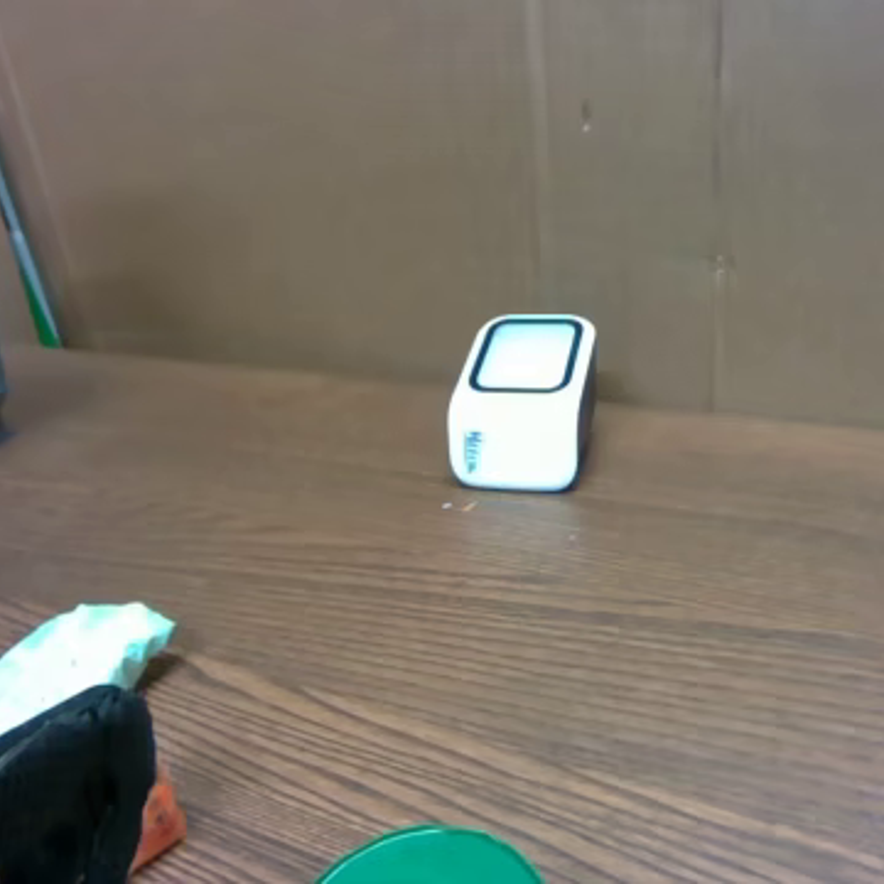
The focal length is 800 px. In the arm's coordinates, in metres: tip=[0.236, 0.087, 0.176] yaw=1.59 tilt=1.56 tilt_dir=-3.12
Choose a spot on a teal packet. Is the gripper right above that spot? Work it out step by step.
Teal packet: at (89, 649)
Spot straight below the gripper: below the image
Error right in the image ~ -0.223 m
Error up in the image ~ 0.220 m
Image right, in the arm's axes = (cos(yaw), sin(yaw)) = (cos(1.59), sin(1.59)) = (-0.019, 1.000)
Image up, in the arm's axes = (-sin(yaw), cos(yaw)) = (-1.000, -0.019)
Move = error right * image right + error up * image up = -0.223 * (-0.019, 1.000) + 0.220 * (-1.000, -0.019) = (-0.216, -0.227) m
New position = tip + move = (0.236, 0.087) + (-0.216, -0.227) = (0.020, -0.140) m
Length of the move = sqrt((-0.216)**2 + (-0.227)**2) = 0.313 m
Lined up (within 0.02 m)? 0.313 >= 0.02, so no
